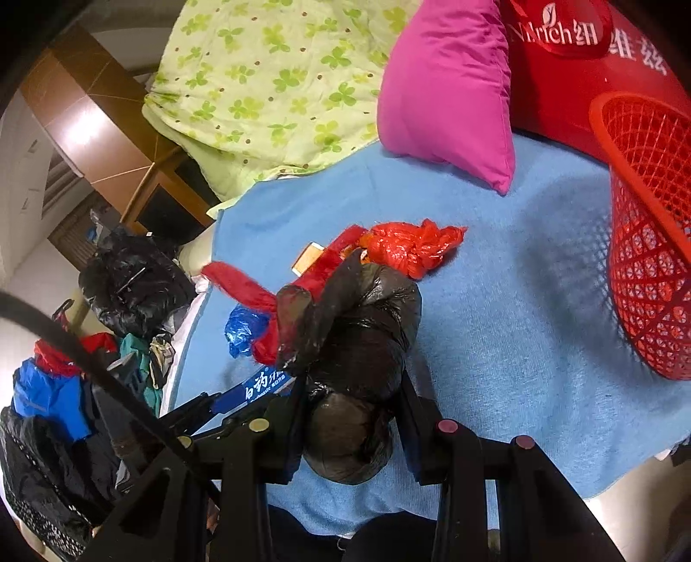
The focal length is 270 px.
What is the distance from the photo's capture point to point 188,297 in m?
0.733

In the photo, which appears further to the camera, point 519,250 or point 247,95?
point 247,95

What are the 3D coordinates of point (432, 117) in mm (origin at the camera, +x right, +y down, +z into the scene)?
(109, -246, 274)

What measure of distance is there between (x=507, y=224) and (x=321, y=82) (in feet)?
2.841

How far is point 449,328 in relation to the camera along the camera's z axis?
0.219 metres

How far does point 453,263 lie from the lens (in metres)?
0.253

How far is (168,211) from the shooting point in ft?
2.971

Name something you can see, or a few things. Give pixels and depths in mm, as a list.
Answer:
- soft black bag [359,346]: 102 mm

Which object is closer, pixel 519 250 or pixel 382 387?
pixel 382 387

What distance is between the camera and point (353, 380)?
0.092 meters

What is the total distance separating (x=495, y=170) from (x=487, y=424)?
0.905 feet

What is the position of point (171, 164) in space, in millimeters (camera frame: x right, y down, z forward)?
(-744, -584, 803)

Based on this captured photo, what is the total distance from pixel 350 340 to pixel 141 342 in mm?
794

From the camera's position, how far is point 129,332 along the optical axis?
59.5 cm

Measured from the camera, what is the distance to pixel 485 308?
208mm

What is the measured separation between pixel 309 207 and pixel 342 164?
0.195 meters

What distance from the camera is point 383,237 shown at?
261 mm

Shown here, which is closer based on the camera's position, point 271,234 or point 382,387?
point 382,387
